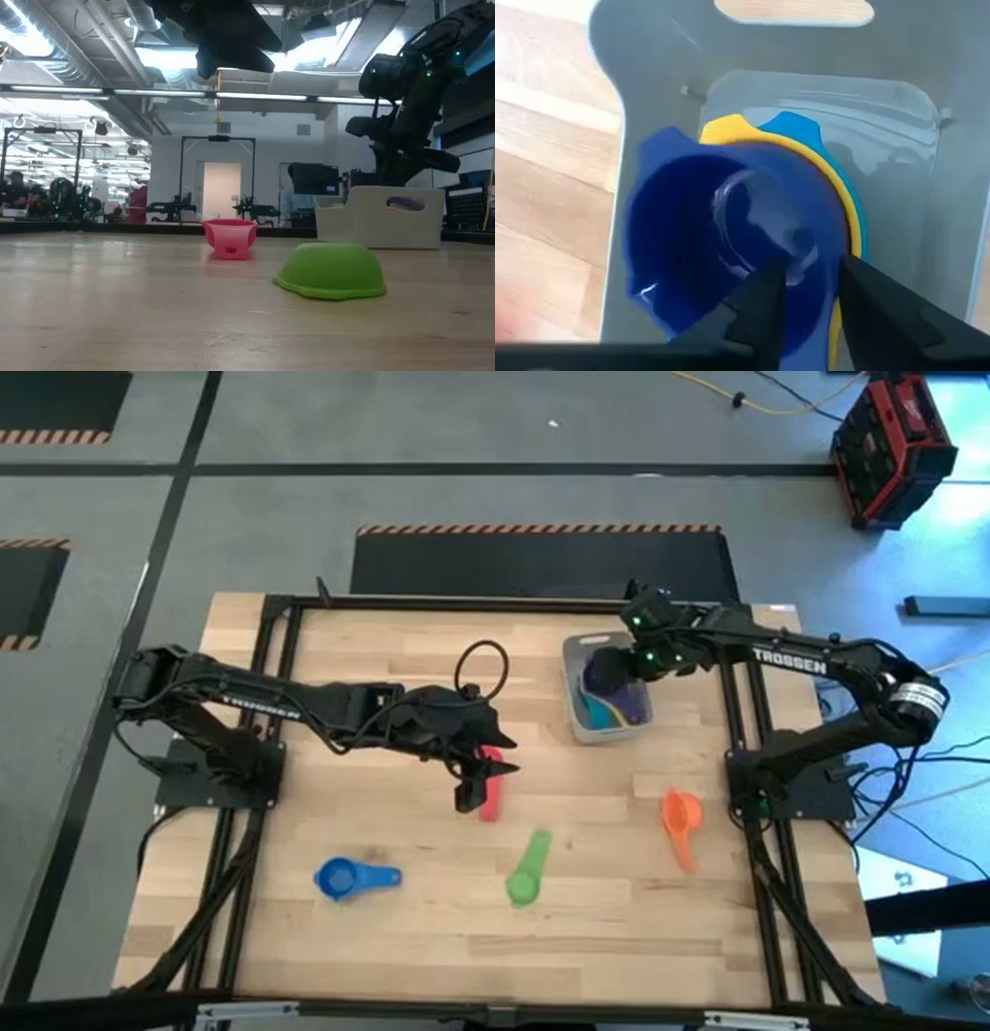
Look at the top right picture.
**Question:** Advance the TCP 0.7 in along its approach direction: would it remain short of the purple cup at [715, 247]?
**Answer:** yes

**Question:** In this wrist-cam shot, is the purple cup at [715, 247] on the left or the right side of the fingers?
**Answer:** left

